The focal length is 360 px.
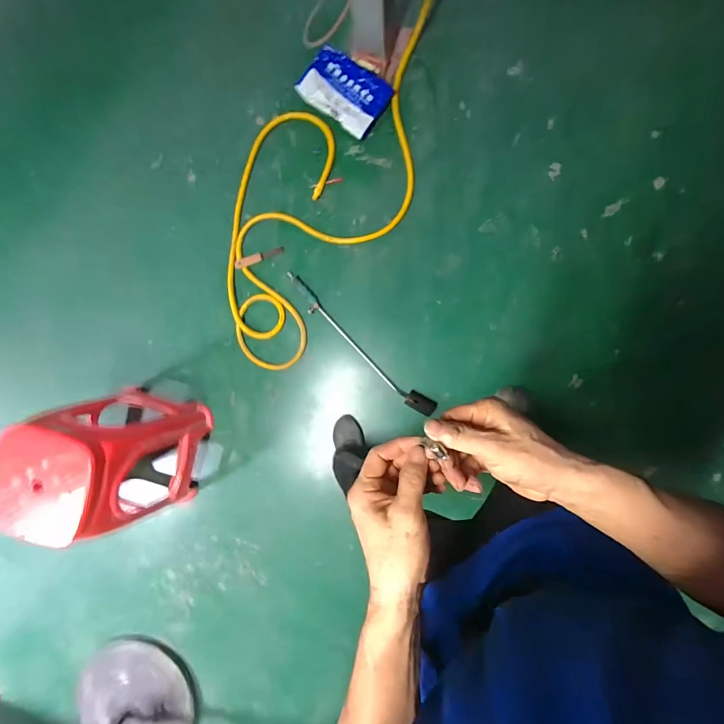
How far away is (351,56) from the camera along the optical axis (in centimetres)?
120.5

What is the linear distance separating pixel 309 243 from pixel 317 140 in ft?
1.139

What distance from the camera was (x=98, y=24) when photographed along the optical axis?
1306 millimetres

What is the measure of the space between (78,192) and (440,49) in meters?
1.527

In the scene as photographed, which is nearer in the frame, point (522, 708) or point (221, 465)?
point (522, 708)

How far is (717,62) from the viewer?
3.742ft

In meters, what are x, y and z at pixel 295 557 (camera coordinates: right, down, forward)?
(-0.246, 0.721, 1.341)

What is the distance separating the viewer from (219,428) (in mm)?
1296

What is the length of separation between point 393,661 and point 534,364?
113.1 cm

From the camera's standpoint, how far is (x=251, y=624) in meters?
1.310

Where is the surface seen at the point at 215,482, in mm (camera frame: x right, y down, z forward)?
(-522, 429, 1294)

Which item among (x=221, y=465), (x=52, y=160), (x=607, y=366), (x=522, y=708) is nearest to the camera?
(x=522, y=708)

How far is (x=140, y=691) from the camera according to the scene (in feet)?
4.230

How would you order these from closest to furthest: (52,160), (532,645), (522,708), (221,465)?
(522,708)
(532,645)
(221,465)
(52,160)

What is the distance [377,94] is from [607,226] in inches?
34.44

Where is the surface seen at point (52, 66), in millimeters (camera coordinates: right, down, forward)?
(-1119, -1070, 1316)

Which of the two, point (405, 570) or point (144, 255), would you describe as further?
point (144, 255)

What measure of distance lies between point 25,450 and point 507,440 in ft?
3.728

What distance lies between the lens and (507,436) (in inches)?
11.69

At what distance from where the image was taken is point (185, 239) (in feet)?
5.040

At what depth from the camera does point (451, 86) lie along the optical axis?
1228mm

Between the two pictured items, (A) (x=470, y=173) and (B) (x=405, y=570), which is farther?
(A) (x=470, y=173)

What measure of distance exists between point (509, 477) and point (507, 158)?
122.7 centimetres
